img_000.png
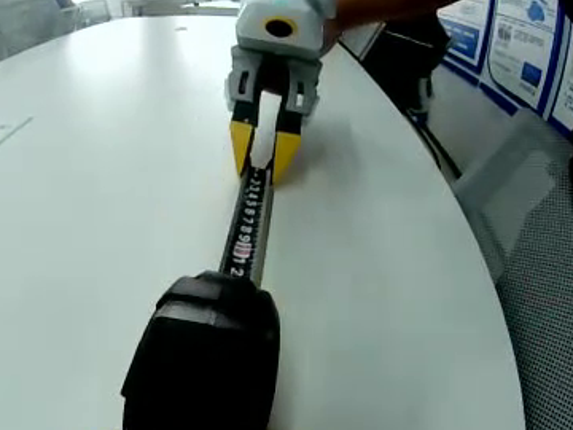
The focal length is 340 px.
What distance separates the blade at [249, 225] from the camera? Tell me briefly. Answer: Depth: 257 mm.
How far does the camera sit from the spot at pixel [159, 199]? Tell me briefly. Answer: I'd estimate 273 mm.
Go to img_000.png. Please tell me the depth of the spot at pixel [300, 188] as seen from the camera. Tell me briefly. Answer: 311 mm or so.
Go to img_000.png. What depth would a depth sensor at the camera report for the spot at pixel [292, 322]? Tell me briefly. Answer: Looks like 200 mm.
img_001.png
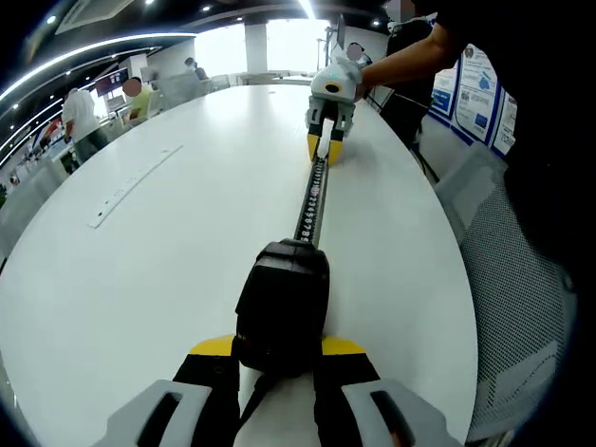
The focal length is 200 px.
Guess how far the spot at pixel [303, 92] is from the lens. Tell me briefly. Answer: Around 994 mm.
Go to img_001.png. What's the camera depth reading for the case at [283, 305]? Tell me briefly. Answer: About 90 mm.
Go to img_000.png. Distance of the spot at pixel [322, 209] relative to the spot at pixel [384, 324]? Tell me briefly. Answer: The distance is about 116 mm.
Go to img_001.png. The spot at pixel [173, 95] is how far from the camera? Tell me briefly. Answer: It's 1132 mm away.
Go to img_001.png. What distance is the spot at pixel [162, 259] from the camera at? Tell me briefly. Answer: Depth: 200 mm.
